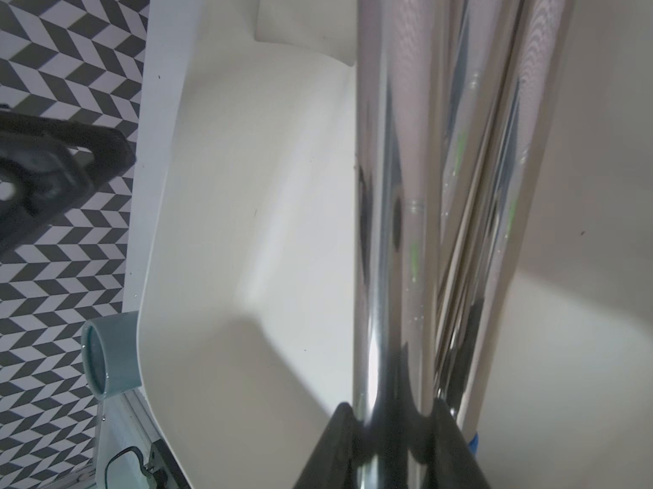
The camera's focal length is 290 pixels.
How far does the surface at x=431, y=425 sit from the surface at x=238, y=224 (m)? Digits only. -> 0.179
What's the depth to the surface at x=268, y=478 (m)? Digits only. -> 0.193
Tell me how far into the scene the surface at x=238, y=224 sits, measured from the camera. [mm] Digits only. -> 215
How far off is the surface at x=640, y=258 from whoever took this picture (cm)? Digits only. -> 10.4
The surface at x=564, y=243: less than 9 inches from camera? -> yes
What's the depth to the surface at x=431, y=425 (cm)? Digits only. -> 6.8
